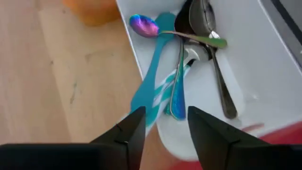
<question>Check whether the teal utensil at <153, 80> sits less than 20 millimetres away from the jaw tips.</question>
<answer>No.</answer>
